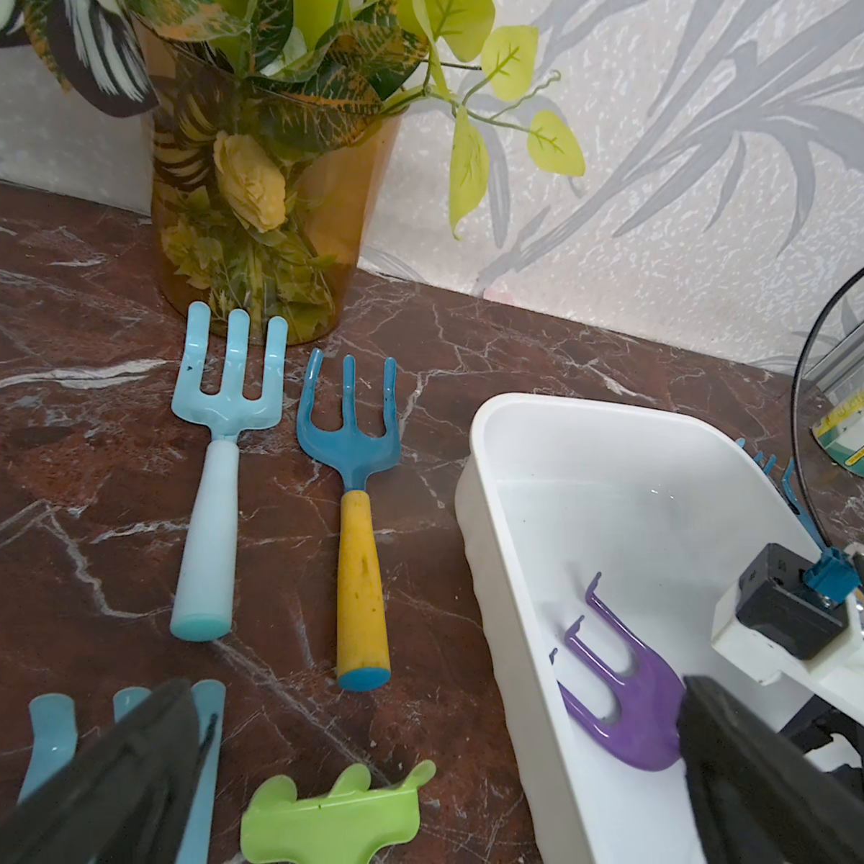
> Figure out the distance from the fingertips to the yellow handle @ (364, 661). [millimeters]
Around 145 millimetres
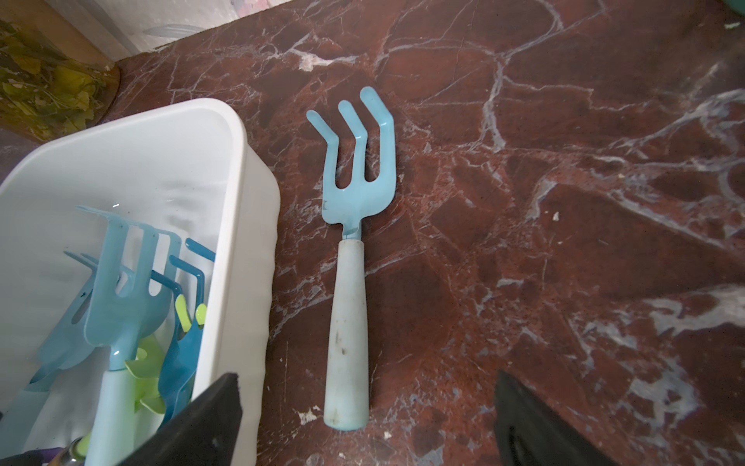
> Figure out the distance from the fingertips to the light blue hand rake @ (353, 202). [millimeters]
Around 125 millimetres
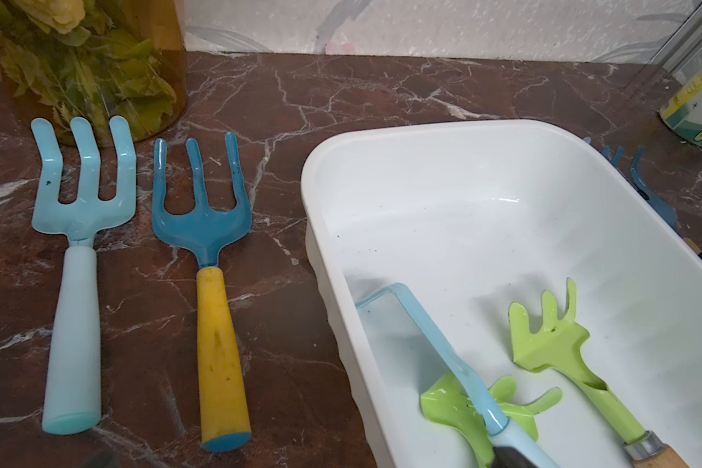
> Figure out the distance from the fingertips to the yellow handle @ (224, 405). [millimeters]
Around 108 millimetres
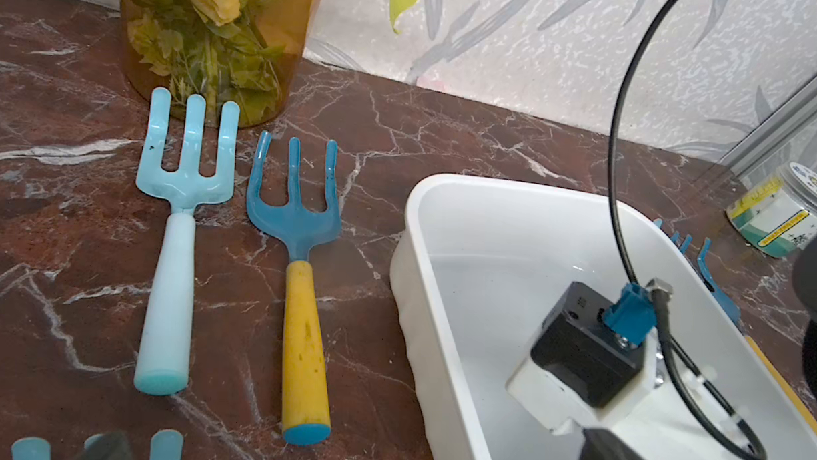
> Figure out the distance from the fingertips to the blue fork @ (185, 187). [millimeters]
Around 252 millimetres
